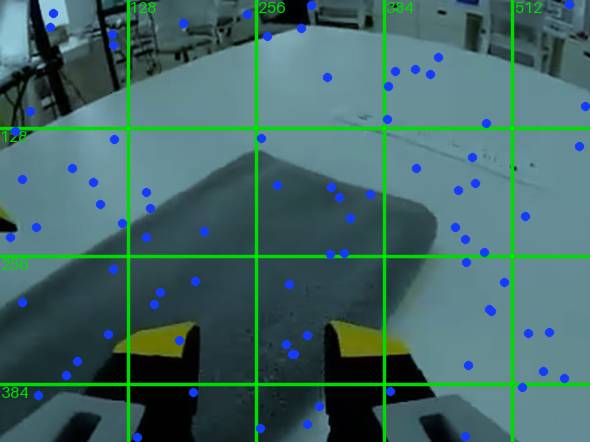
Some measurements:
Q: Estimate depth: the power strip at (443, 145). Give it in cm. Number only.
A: 35.0
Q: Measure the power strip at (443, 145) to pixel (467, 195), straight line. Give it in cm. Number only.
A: 9.4
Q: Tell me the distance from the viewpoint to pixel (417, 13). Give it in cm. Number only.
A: 199.7
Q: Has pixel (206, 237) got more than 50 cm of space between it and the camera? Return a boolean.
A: False
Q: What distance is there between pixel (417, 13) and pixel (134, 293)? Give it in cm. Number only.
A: 263.7
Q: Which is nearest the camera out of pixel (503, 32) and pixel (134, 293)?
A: pixel (134, 293)
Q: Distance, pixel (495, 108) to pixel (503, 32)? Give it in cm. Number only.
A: 204.9
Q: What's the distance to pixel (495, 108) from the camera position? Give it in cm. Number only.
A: 43.2
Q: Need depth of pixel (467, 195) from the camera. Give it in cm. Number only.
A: 28.2
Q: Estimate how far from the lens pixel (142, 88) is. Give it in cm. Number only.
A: 55.8
